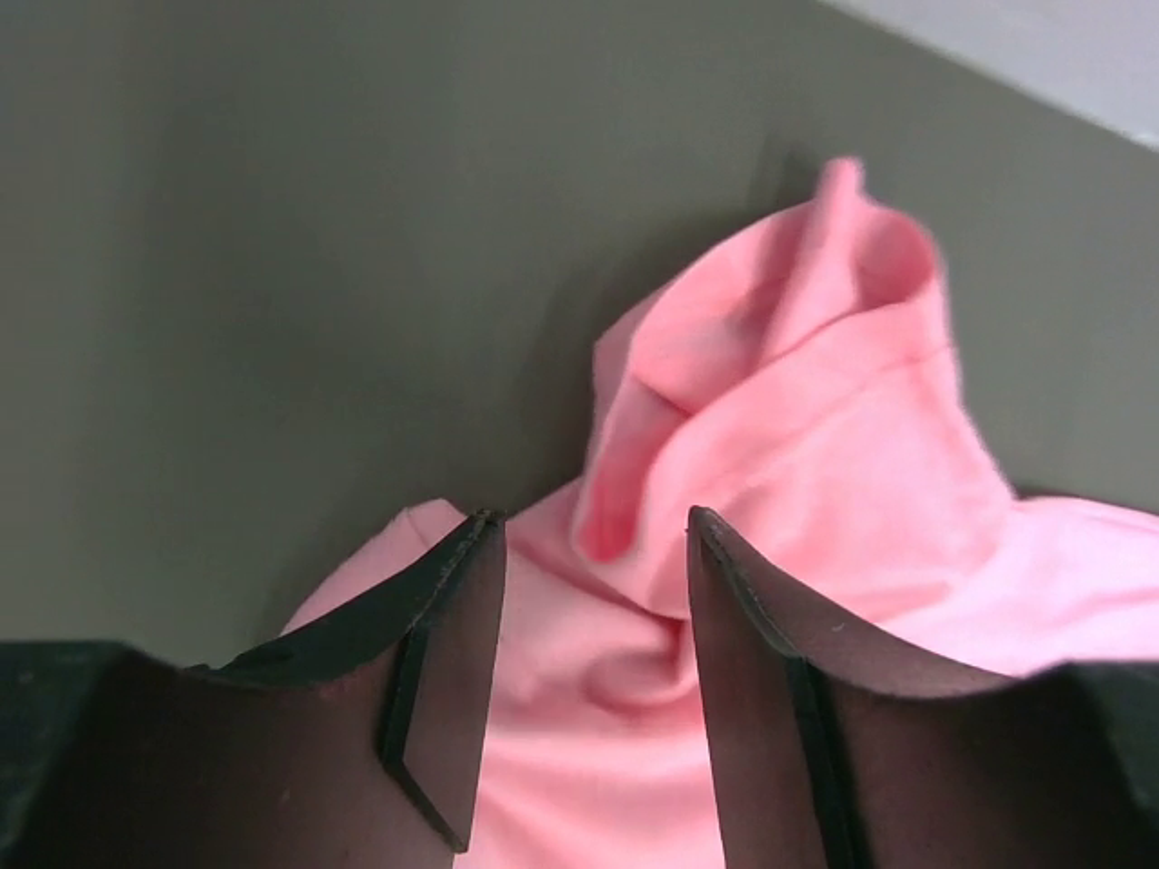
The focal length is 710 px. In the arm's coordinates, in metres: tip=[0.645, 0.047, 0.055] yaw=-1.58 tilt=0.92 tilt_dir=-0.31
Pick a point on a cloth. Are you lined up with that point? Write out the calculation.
Cloth: at (779, 390)
Spot straight below the gripper: (553, 512)
Offset right in the image ≈ 0.060 m
Offset up in the image ≈ 0.031 m
Image right, in the arm's axes = (cos(yaw), sin(yaw)) = (cos(-1.58), sin(-1.58)) = (-0.009, -1.000)
Image up, in the arm's axes = (-sin(yaw), cos(yaw)) = (1.000, -0.009)
Move = offset right * image right + offset up * image up = 0.060 * (-0.009, -1.000) + 0.031 * (1.000, -0.009) = (0.030, -0.060) m
Goal = tip + move = (0.645, 0.047) + (0.030, -0.060) = (0.675, -0.013) m
Length of the move = sqrt(0.030^2 + (-0.060)^2) = 0.067 m
Lined up (within 0.02 m)? 0.067 >= 0.02, so no
